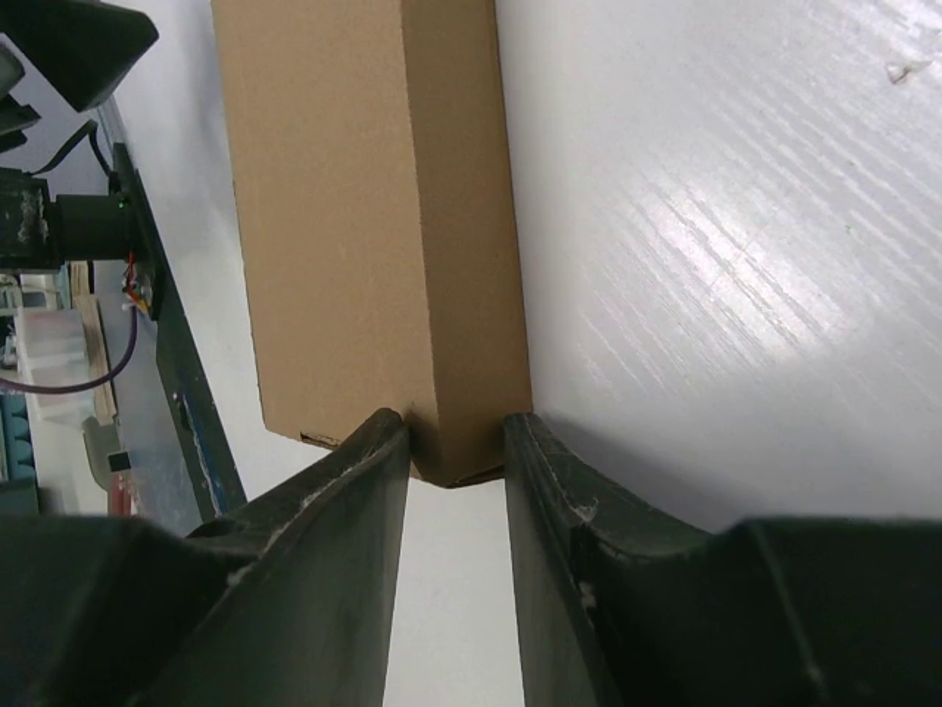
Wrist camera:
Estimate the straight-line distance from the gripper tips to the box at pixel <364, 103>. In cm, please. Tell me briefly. Straight-line range from the fingertips to the box at pixel <364, 103>: 8 cm.
